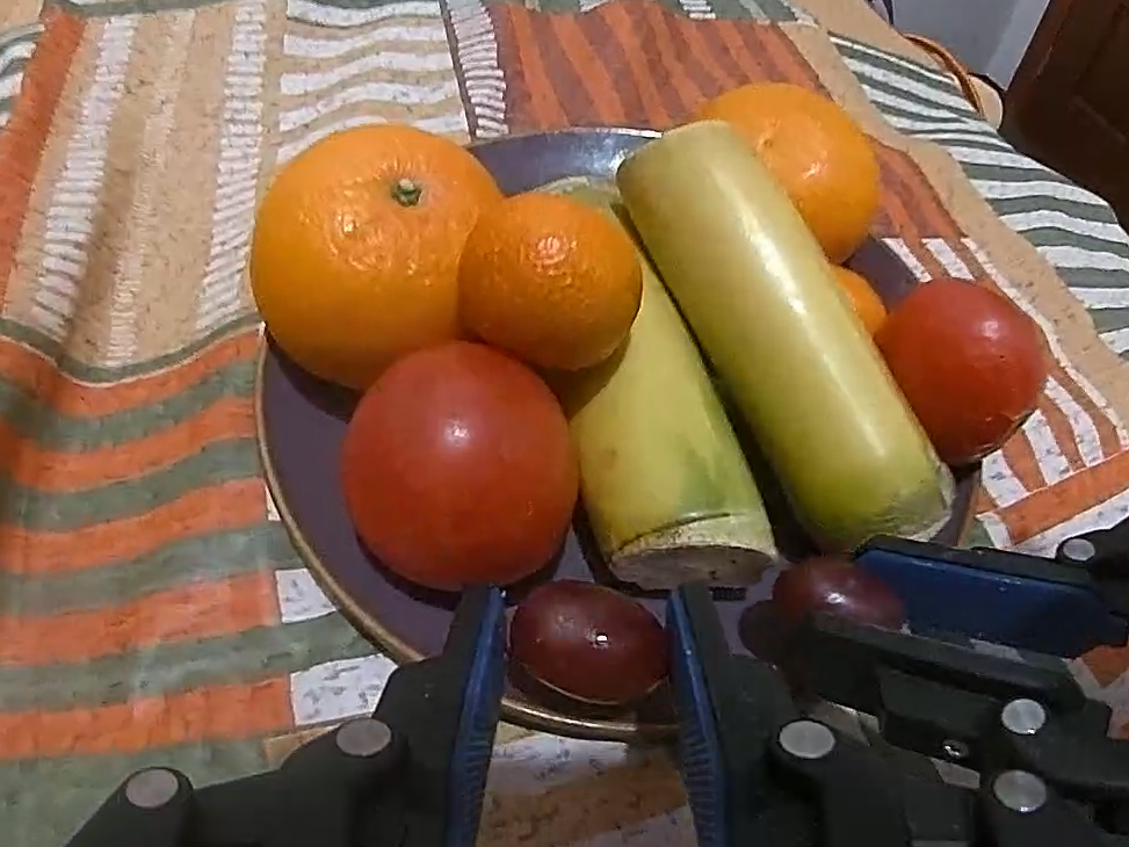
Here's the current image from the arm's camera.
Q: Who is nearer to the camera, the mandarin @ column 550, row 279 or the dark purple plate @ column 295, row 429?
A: The mandarin
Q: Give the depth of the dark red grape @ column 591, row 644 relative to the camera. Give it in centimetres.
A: 11.8cm
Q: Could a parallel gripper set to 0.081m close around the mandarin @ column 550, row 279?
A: Yep
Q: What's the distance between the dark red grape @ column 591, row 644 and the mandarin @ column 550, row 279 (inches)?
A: 2.6in
